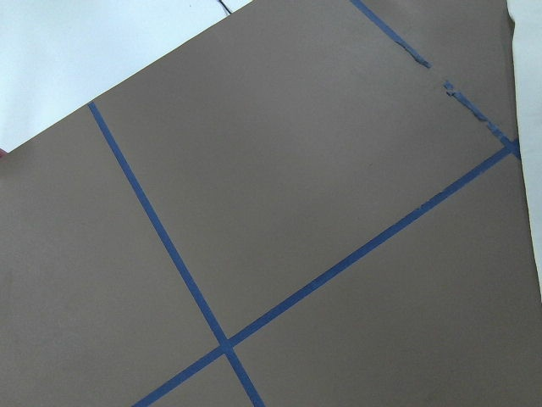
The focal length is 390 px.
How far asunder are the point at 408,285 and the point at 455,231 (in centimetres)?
8.1

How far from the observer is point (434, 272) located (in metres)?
0.426

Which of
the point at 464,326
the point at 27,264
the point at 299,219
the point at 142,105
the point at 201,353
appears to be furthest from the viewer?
the point at 142,105

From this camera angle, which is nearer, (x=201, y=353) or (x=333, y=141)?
(x=201, y=353)

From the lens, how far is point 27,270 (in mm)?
498

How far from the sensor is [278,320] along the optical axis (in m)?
0.433

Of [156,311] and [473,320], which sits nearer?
[473,320]

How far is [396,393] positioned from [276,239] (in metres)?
0.202

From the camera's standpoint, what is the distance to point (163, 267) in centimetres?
47.3

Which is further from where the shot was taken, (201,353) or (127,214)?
(127,214)

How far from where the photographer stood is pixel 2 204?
537 millimetres

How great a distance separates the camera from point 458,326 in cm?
40.5

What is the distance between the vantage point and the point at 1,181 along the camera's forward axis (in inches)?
21.65

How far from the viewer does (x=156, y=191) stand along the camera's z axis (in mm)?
510

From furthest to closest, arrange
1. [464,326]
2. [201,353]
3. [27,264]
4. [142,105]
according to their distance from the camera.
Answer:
[142,105] > [27,264] > [201,353] > [464,326]

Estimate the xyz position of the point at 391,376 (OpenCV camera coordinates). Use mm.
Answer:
(122, 172, 398)

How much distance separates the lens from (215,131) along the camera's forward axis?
52.8 cm

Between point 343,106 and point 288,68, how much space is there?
9.9 centimetres

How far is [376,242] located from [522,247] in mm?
153

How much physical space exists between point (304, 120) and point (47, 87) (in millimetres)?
500

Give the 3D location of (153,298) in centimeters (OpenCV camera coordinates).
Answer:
(-13.8, 10.8, 46.2)

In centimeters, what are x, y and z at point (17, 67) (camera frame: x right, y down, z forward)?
(-48.1, -26.2, 74.2)

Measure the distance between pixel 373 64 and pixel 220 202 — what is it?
10.81 inches
